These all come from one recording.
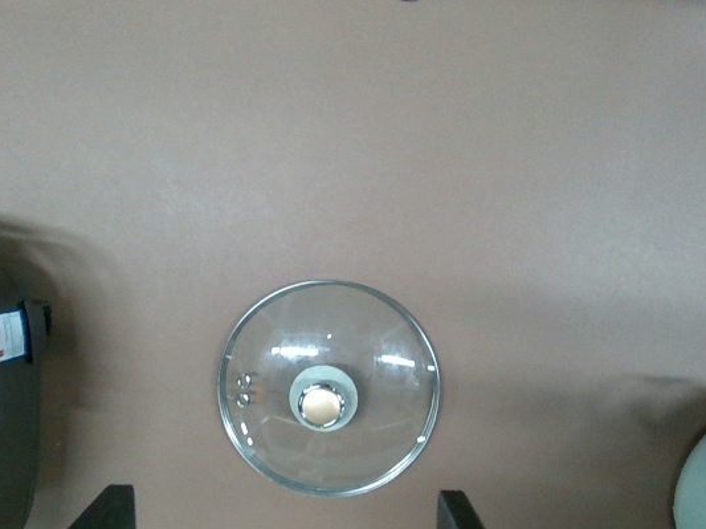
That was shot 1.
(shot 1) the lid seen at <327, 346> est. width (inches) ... 10
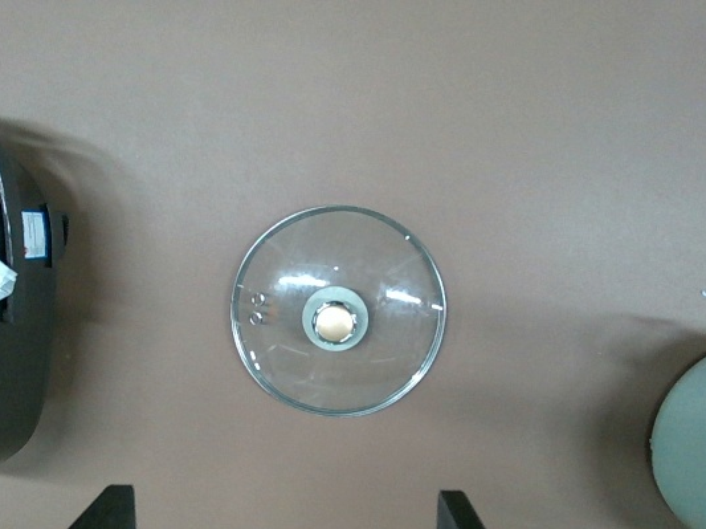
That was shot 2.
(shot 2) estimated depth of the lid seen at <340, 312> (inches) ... 21
